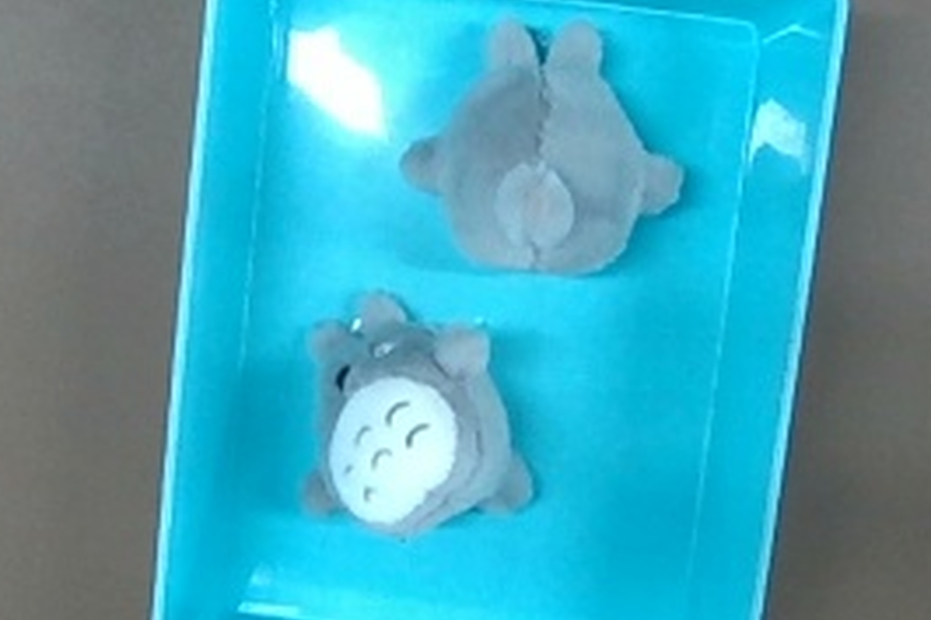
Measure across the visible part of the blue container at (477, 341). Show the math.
Physical size ≈ 24.7 cm
Endpoints: (181, 309), (793, 376)
Apparent size = √((793 − 181)² + (376 − 309)²) = 616 px
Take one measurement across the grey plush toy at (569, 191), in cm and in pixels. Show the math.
Physical size ≈ 9.4 cm
Endpoints: (482, 78), (617, 253)
Apparent size = √((617 − 482)² + (253 − 78)²) = 221 px
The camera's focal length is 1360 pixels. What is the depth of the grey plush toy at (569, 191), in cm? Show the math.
Distance = focal length × physical size / apparent size = 1360 × 9.4 / 221 = 57.8 cm
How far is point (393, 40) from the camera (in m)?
0.611
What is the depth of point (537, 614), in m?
0.643
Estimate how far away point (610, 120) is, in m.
0.563
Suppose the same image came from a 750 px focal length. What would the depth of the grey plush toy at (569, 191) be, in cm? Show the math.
Distance = focal length × physical size / apparent size = 750 × 9.4 / 221 = 31.9 cm
